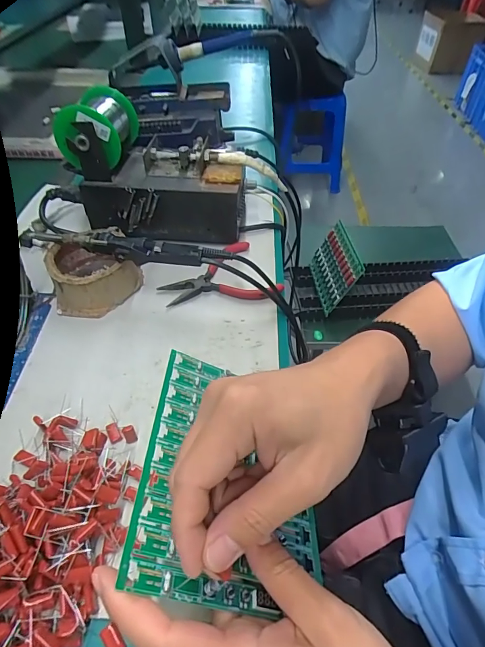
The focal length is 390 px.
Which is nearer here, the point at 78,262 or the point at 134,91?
the point at 78,262

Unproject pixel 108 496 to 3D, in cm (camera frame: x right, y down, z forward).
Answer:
(-9.0, 11.6, 26.4)

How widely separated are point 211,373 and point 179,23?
1.072 meters

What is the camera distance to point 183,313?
1.321ft

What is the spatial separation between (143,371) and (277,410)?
7.64 inches

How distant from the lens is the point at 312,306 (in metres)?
0.778

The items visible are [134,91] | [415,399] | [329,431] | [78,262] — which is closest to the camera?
[329,431]

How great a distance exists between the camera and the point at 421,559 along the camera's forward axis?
0.367m

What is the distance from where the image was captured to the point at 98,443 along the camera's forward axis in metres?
0.305

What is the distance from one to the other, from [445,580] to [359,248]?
2.606ft

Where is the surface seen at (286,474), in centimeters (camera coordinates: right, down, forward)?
(2.1, 7.3, 19.0)

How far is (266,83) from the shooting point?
0.898 meters

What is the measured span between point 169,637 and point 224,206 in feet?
1.237

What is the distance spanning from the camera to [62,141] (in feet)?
1.359

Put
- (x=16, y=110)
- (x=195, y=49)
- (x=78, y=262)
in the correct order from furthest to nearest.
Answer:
(x=16, y=110)
(x=195, y=49)
(x=78, y=262)

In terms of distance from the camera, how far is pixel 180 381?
0.970ft

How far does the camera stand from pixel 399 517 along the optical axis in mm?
419

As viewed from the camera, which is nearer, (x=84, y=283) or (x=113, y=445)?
(x=113, y=445)

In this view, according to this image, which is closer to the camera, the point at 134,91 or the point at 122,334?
the point at 122,334

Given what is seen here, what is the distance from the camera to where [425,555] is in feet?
1.203

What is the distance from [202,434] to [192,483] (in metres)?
0.022

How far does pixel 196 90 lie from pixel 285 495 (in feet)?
1.852

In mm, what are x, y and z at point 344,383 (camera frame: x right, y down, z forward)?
(58, 34, 222)
